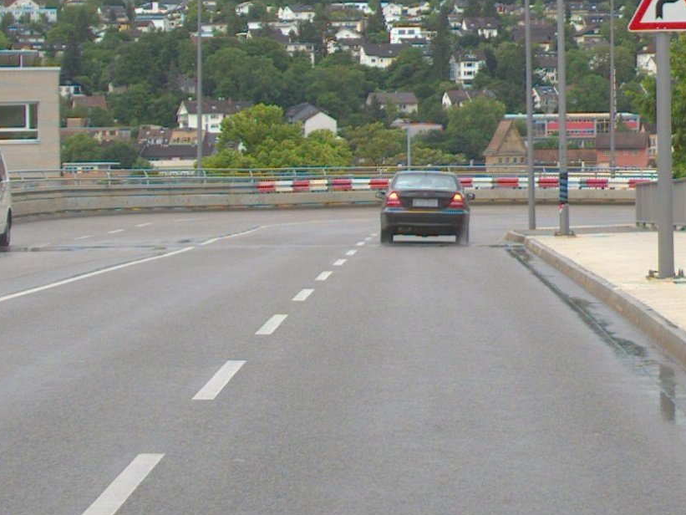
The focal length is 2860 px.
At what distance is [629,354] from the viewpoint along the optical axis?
19903mm

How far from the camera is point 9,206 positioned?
5137 centimetres

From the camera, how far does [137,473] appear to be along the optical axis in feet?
41.9

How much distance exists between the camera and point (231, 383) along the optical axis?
17498 millimetres

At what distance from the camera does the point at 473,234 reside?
5416 centimetres
